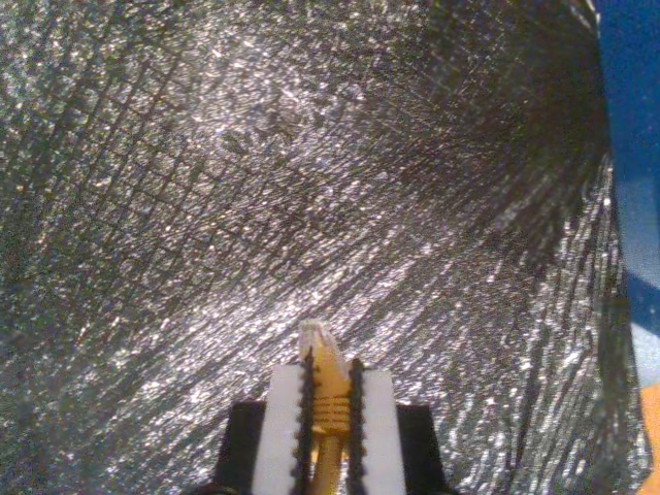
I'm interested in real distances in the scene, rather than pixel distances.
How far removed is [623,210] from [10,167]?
275 millimetres

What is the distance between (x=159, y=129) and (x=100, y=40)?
0.126 feet

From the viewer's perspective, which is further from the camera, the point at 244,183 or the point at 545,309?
the point at 545,309

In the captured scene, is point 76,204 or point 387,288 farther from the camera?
point 387,288

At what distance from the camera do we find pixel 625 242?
316 millimetres

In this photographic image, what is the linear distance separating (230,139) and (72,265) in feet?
0.27

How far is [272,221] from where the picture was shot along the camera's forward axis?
0.27 metres

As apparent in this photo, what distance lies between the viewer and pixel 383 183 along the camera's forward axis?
0.28 metres

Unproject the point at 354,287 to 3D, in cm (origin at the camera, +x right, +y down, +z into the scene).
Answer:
(0.8, 1.9, 28.5)

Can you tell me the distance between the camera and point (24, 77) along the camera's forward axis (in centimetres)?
23.6

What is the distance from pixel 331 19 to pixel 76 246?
0.454 feet

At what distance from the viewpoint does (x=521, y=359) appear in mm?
315

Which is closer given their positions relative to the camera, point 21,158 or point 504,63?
point 21,158

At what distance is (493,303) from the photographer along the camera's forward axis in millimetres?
305

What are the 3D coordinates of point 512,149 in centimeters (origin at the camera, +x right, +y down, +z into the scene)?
(8.0, -4.5, 29.1)

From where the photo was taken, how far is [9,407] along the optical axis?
0.856 ft

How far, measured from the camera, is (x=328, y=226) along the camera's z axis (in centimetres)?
27.7
